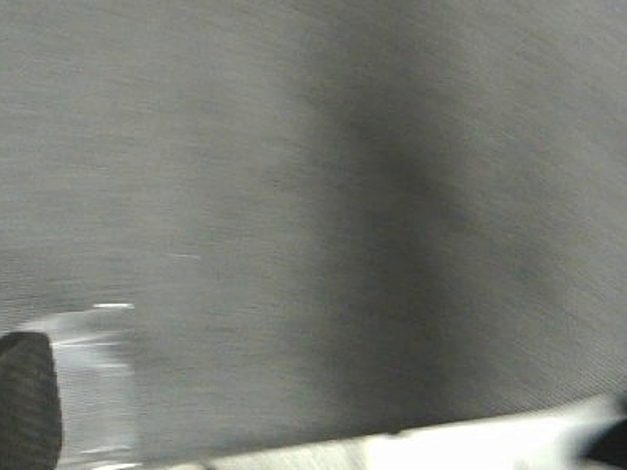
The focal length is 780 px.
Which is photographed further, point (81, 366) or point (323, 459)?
point (323, 459)

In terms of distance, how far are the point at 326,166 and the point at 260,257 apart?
0.049 meters

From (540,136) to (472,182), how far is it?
37 millimetres

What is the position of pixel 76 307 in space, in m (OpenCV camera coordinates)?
(-0.101, 0.031, 0.350)

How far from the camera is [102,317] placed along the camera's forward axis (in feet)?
1.150

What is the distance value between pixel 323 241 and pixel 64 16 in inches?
5.78

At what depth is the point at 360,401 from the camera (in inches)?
13.99

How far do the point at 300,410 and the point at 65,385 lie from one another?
101 mm

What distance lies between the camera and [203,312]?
351 mm

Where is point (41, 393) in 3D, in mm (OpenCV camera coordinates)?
(-39, 23, 118)

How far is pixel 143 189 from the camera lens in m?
0.345

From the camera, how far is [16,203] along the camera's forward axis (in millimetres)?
345

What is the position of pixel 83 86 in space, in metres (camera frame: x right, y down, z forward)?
(-0.098, -0.064, 0.341)

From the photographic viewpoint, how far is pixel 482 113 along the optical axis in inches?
13.53

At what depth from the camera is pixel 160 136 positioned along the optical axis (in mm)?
343

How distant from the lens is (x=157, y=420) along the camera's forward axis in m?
0.355

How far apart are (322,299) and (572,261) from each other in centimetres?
11.5

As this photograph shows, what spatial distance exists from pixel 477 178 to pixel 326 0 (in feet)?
0.339

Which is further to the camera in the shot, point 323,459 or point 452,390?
point 323,459

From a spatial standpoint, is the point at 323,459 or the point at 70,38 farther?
the point at 323,459

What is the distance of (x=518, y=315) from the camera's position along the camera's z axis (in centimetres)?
35.3
